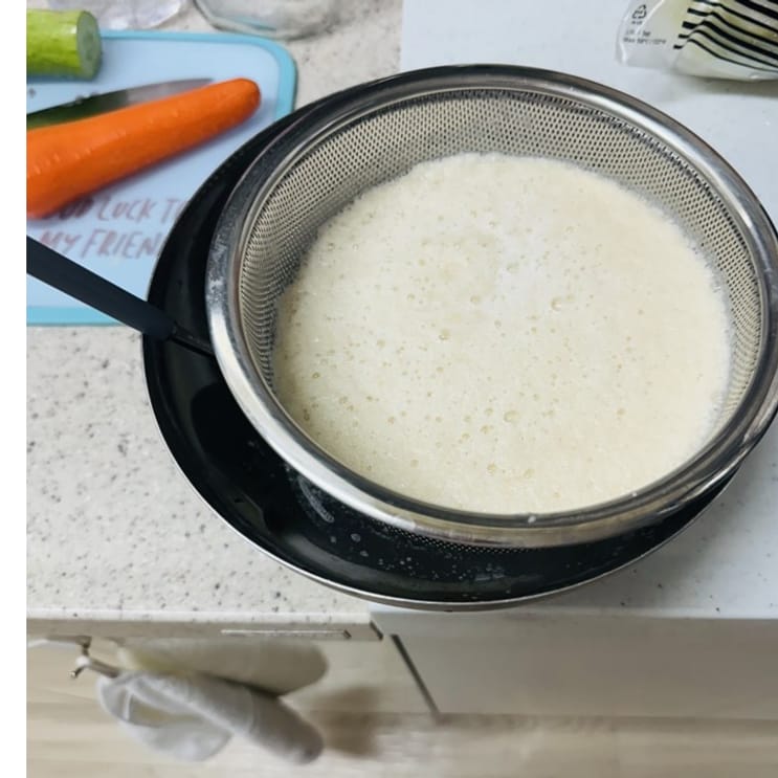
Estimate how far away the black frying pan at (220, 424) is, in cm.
47.1
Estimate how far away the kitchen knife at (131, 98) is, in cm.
70.4
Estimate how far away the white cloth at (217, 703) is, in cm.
81.7
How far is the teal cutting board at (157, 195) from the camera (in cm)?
68.3
